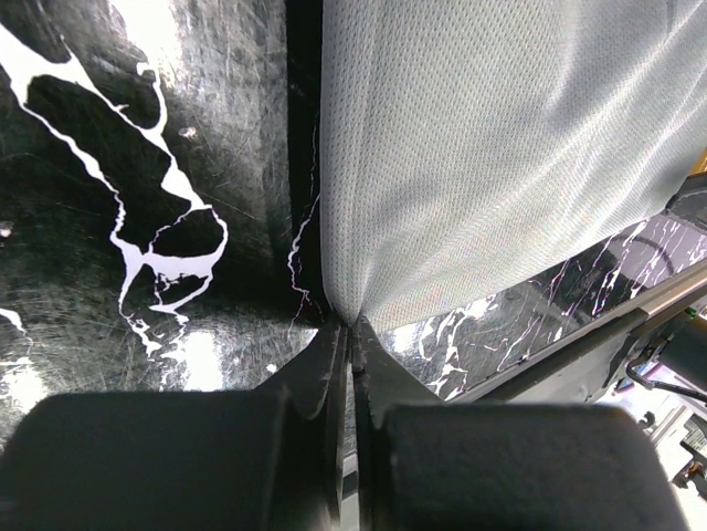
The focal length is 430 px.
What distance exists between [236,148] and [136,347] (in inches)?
2.29

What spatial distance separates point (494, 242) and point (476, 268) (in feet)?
0.039

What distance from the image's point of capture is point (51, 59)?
7.2cm

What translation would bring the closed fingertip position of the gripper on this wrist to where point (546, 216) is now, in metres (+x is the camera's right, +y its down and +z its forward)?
(0.081, -0.041, 0.029)

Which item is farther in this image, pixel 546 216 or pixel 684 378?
pixel 684 378

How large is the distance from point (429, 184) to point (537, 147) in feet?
0.155

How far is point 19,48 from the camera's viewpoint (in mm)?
70

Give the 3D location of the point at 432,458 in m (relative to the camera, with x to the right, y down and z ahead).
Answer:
(0.006, 0.013, 0.031)

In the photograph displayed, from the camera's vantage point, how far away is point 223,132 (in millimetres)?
95

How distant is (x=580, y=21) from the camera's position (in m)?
0.130

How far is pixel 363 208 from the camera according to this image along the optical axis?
0.384 feet

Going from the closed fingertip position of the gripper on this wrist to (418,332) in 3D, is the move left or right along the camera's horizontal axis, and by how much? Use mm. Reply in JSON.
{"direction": "right", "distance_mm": 29}

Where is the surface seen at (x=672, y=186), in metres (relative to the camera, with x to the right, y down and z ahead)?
(0.183, -0.048, 0.246)

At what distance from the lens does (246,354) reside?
0.446ft

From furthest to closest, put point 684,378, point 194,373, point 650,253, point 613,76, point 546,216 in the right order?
point 684,378 → point 650,253 → point 546,216 → point 613,76 → point 194,373

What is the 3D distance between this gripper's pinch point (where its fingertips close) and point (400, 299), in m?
0.020

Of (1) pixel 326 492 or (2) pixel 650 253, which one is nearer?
(1) pixel 326 492

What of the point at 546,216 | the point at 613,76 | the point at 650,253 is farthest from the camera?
the point at 650,253

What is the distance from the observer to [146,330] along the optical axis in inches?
4.36

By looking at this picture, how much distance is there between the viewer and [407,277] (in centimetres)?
14.3

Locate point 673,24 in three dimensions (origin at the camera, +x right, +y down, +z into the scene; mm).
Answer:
(119, -92, 160)

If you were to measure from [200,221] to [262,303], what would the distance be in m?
0.034

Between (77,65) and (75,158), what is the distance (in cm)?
1.7

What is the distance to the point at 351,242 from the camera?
121 mm

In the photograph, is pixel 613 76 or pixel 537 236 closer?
pixel 613 76

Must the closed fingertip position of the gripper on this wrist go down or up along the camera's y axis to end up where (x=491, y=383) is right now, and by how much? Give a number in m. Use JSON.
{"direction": "down", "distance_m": 0.053}

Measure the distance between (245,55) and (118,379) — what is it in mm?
88
